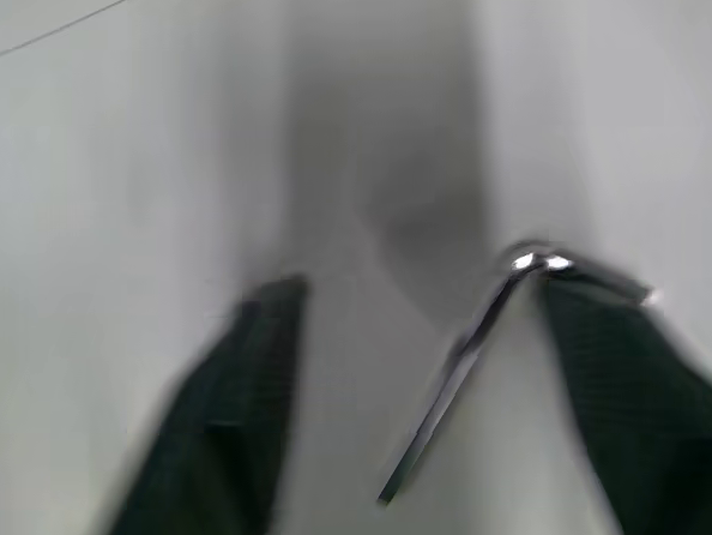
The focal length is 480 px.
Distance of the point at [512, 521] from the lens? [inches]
about 3.3 inches
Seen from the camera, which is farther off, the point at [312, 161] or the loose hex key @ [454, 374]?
the point at [312, 161]
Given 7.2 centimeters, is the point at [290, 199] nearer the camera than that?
no
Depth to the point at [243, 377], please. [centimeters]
about 6.6 centimeters
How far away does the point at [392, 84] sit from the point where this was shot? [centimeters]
about 11.4 centimeters
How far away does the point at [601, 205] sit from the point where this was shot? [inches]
about 3.9 inches
